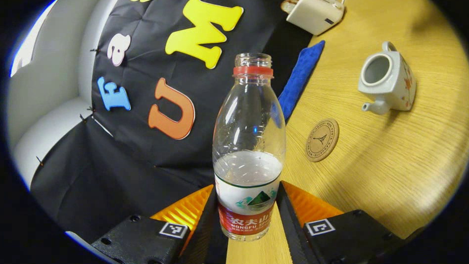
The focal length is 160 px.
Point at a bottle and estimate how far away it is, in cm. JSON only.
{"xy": [250, 136], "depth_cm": 10.4}
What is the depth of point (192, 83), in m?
0.671
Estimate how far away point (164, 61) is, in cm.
64.9
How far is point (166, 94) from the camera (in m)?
0.699
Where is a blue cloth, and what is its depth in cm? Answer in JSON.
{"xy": [290, 99], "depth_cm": 52.0}
